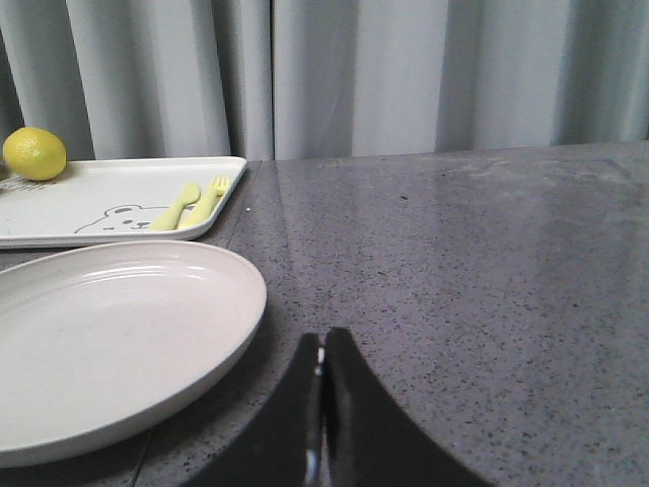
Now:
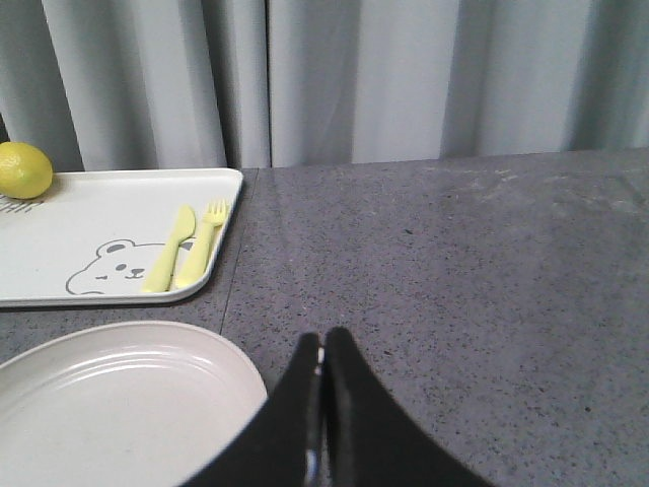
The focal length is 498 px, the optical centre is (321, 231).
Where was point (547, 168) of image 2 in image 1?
[537, 156]
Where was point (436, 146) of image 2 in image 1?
[431, 141]
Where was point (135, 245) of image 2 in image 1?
[142, 208]
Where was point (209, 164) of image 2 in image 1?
[214, 154]
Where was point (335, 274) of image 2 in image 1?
[332, 225]
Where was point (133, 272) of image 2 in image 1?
[139, 224]
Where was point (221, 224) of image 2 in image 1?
[224, 192]
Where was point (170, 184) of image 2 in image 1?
[177, 170]
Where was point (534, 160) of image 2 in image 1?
[526, 151]
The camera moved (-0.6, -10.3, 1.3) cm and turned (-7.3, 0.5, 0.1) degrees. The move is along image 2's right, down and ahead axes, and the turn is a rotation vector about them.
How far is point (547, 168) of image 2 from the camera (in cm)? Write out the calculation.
In image 1: (537, 156)
Lens distortion: small
Without the rotation = (537, 156) rotated by (7.3, -0.5, -0.1) degrees = (538, 90)
Disparity in y = 90 - 168 = -78 px
Pixels from centre = 90 - 231 = -141 px
Depth = (focal length * move down - pixels from centre * move ahead) / disparity = (498 * (-10.3) - (-141) * 1.3) / (-78) = (-5129.4 - (-183.3)) / (-78) = -4946.1 / (-78) = 63.4 cm
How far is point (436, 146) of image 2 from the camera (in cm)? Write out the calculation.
In image 1: (431, 141)
Lens distortion: small
Without the rotation = (431, 141) rotated by (7.3, -0.5, -0.1) degrees = (430, 74)
Disparity in y = 74 - 146 = -72 px
Pixels from centre = 74 - 231 = -157 px
Depth = (focal length * move down - pixels from centre * move ahead) / disparity = (498 * (-10.3) - (-157) * 1.3) / (-72) = (-5129.4 - (-204.1)) / (-72) = -4925.3 / (-72) = 68.4 cm
